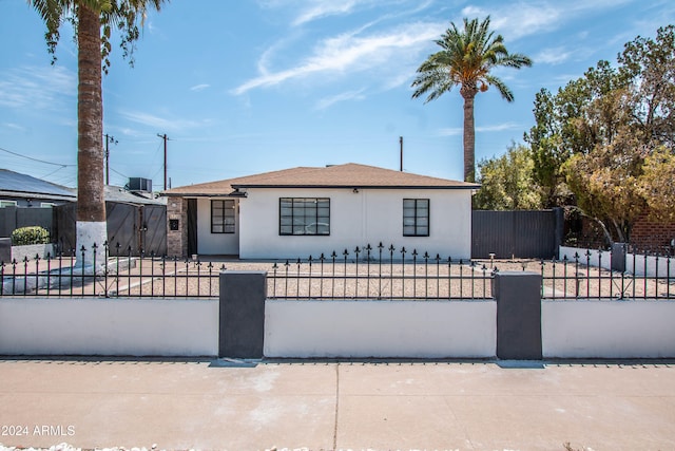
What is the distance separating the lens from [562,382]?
5266 millimetres

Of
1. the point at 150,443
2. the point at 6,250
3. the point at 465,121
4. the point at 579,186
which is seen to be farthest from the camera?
the point at 465,121

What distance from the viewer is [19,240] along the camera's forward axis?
49.5ft

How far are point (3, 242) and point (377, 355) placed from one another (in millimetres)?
12152

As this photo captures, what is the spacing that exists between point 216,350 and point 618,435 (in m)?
4.58

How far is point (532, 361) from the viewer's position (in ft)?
19.5

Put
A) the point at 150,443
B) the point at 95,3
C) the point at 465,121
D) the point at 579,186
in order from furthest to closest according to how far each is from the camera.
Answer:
the point at 465,121, the point at 579,186, the point at 95,3, the point at 150,443

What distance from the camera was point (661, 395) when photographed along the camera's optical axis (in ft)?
16.2

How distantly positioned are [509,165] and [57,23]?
21.0m

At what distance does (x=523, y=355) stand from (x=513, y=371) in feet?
1.45

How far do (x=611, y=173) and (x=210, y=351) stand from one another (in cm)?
1347

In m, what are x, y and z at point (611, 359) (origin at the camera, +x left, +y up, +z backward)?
(-3.71, -1.82, -6.11)

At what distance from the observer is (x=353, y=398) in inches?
189

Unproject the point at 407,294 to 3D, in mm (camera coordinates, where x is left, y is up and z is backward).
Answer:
(-1381, -1350, -8867)

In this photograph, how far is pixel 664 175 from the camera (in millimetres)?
11789

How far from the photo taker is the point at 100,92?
11.0m

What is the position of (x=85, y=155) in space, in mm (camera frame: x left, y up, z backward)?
(5994, 1659, -10734)

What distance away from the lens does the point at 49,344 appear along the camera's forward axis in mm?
6070

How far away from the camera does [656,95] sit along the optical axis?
1569 centimetres

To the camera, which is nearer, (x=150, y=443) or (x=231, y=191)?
(x=150, y=443)

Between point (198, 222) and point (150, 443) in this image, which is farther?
point (198, 222)

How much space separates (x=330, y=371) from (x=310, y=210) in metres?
10.5

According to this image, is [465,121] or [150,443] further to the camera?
[465,121]
